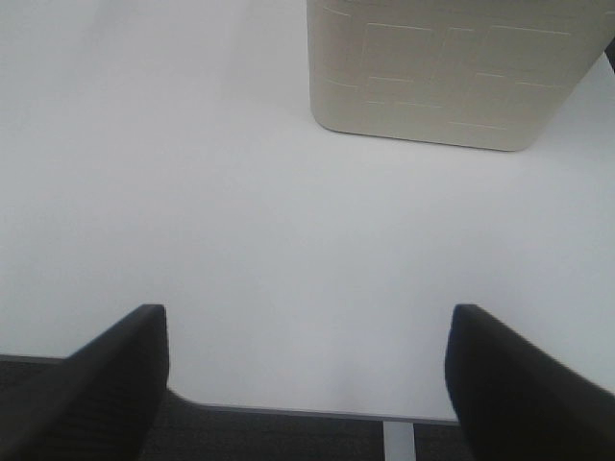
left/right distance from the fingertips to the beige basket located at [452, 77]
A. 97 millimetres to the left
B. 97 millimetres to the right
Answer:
B. 97 millimetres to the right
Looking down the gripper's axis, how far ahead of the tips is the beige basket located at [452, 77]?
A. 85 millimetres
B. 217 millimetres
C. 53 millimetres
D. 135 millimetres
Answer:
B. 217 millimetres
